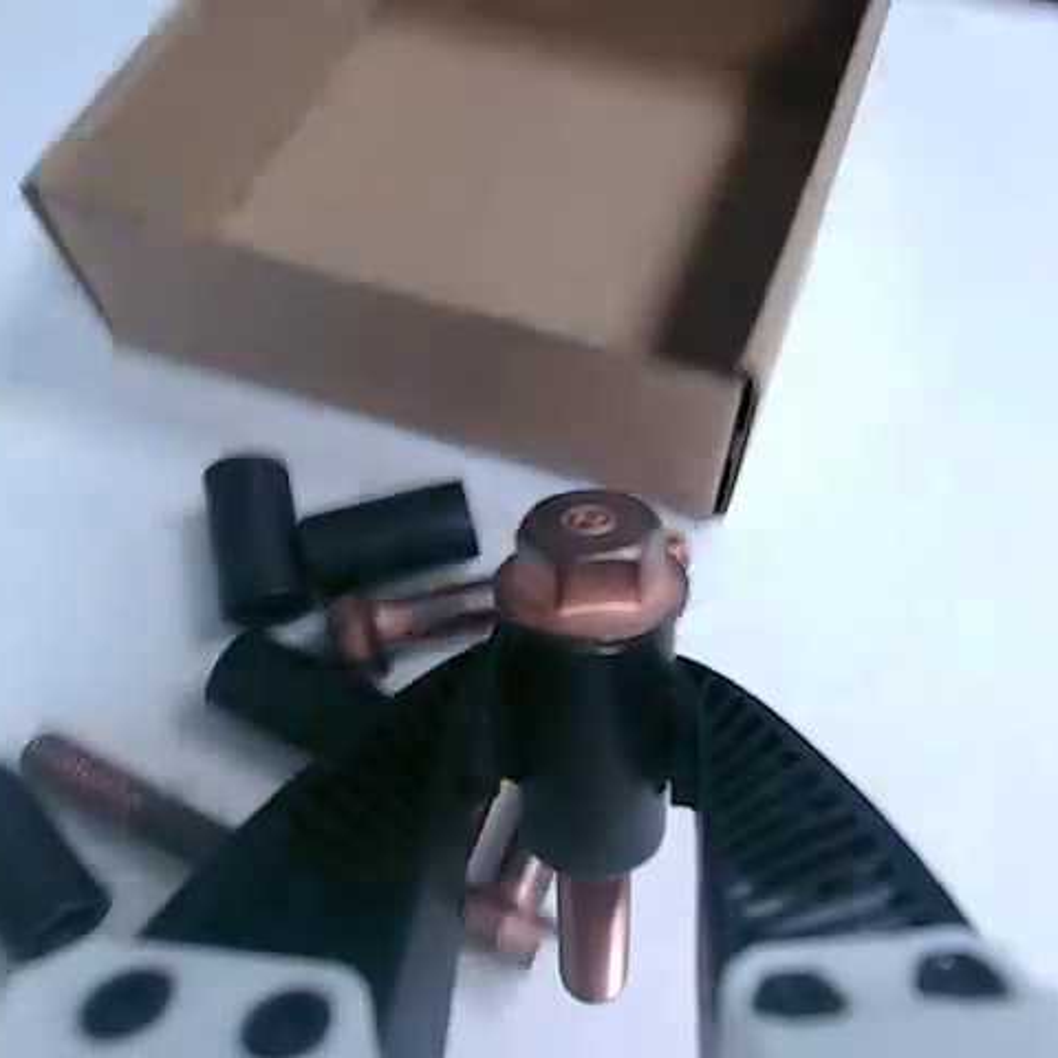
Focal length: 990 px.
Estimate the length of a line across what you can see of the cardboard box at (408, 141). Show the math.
True size ~ 15.8 cm
Endpoints: (131, 58), (802, 261)
Size in the image = sqrt((802 - 131)**2 + (261 - 58)**2) = 701 px
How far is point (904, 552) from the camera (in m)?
0.226
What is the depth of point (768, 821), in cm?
9.8
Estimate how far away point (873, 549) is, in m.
0.226
